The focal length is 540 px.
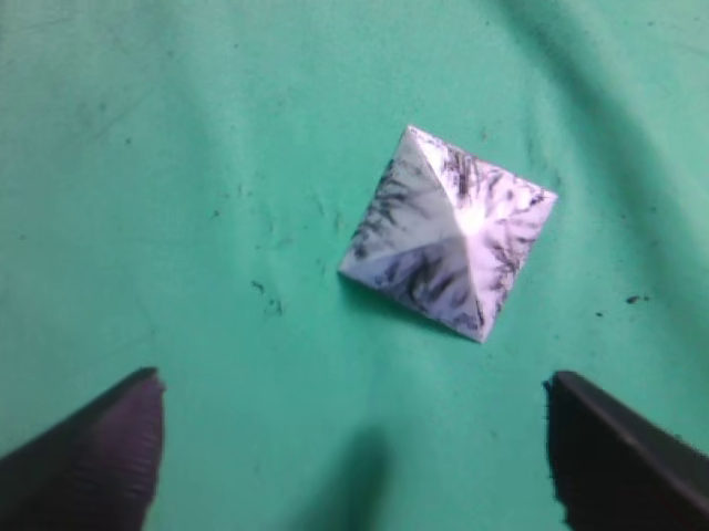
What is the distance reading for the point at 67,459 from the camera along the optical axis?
0.079m

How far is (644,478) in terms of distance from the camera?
3.05 inches

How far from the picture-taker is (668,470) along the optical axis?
3.01 inches

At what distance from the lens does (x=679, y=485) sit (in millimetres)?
73

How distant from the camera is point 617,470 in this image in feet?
0.270

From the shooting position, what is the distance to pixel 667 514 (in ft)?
0.232

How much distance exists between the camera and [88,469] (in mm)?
80

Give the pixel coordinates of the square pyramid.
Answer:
[452, 230]
